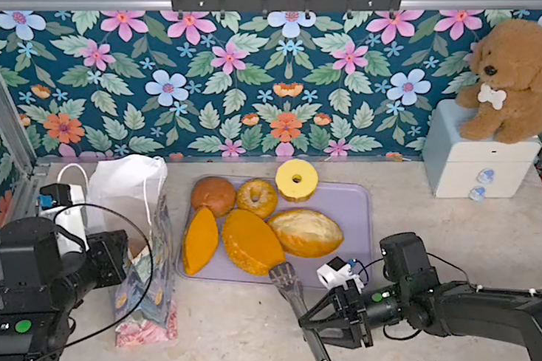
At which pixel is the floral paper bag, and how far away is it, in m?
(132, 193), 0.909 m
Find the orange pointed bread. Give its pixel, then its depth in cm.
(201, 244), 104.9 cm
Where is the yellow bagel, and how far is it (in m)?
(258, 196), 1.132 m
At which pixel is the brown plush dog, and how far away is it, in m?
(520, 81), 0.927 m
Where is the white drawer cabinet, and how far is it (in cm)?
(458, 167), 108.5 cm
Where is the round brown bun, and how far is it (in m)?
(210, 193), 1.094 m
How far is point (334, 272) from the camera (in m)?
0.890
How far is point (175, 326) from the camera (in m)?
0.968
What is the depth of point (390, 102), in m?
1.156
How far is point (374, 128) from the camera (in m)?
1.212
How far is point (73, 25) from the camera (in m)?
1.009
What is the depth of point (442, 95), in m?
1.140
